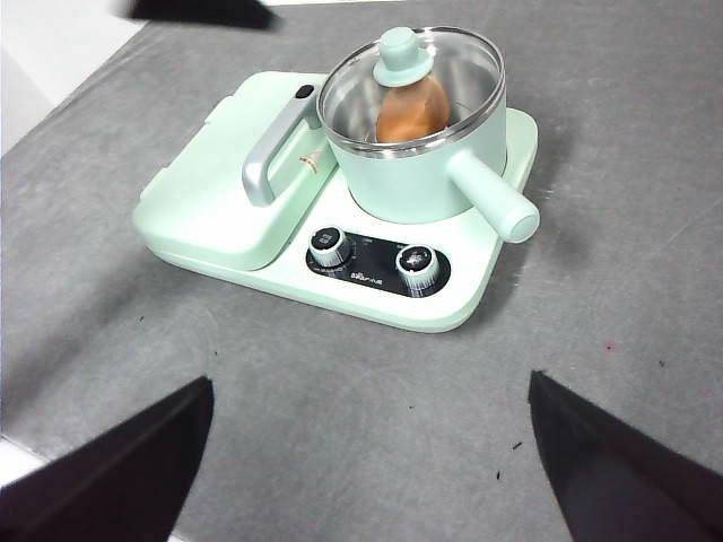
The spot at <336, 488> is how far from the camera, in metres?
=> About 0.39 m.
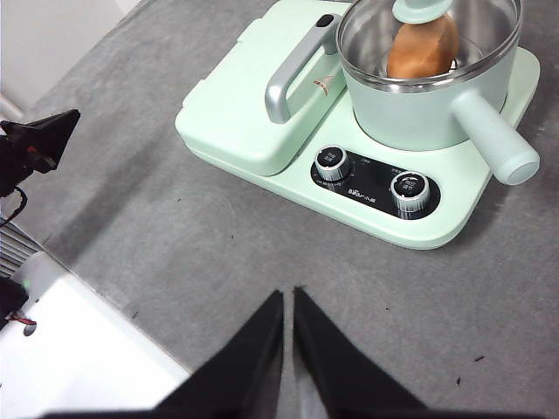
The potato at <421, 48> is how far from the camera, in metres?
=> About 0.35 m.
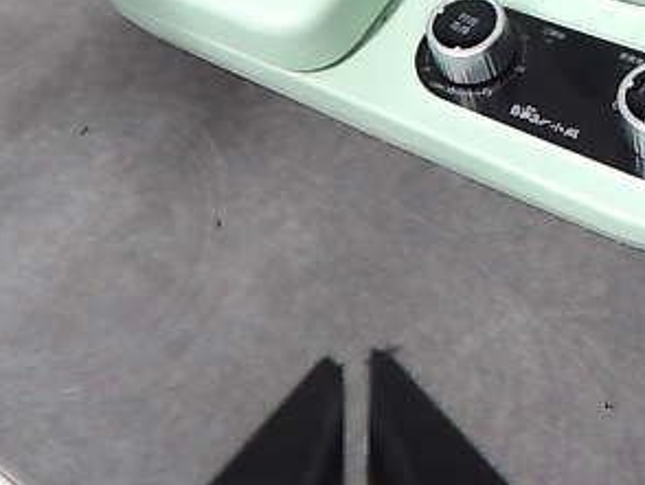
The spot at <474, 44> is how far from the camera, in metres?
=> About 0.38 m.
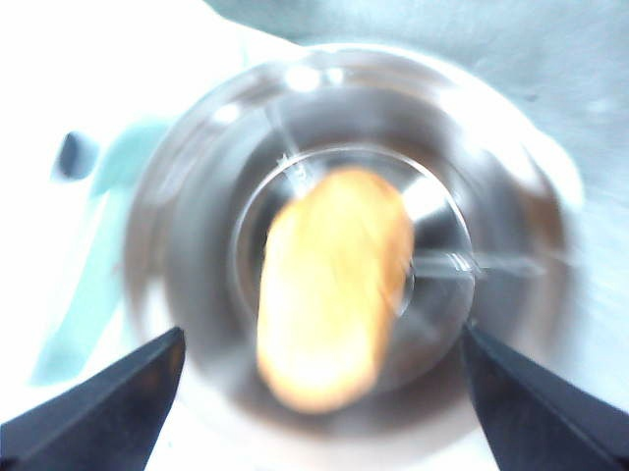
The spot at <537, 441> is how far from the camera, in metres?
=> About 0.09 m.
